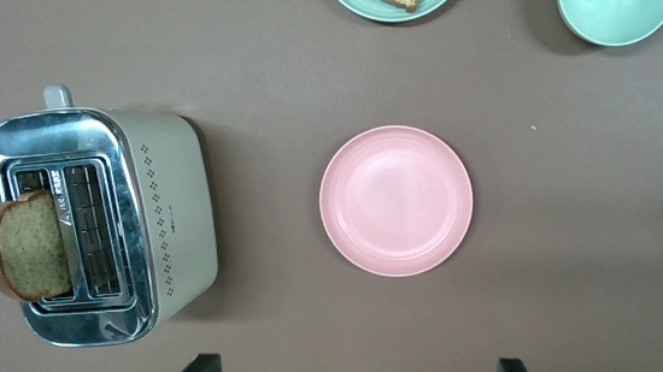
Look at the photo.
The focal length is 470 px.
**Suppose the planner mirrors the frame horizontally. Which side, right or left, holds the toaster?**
right

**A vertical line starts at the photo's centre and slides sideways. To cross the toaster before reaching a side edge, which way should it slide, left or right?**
left

